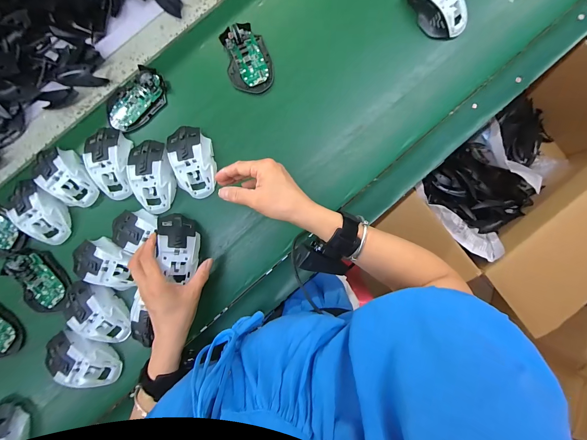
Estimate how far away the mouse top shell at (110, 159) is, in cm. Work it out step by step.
Edges: (110, 127), (110, 199)
Physical size: about 11.5 cm
Apparent size = 199 - 127 = 72 px
Focal length: about 270 px
Depth = focal length * physical size / apparent size = 270 * 11.5 / 72 = 43.1 cm
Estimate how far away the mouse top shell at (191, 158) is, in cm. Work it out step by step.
Edges: (184, 126), (200, 199)
Physical size: about 12.0 cm
Apparent size = sqrt((200 - 184)^2 + (199 - 126)^2) = 75 px
Depth = focal length * physical size / apparent size = 270 * 12.0 / 75 = 43.2 cm
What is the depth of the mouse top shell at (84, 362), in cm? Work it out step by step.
Edges: (45, 361), (123, 361)
Physical size: about 12.1 cm
Apparent size = 123 - 45 = 78 px
Depth = focal length * physical size / apparent size = 270 * 12.1 / 78 = 41.9 cm
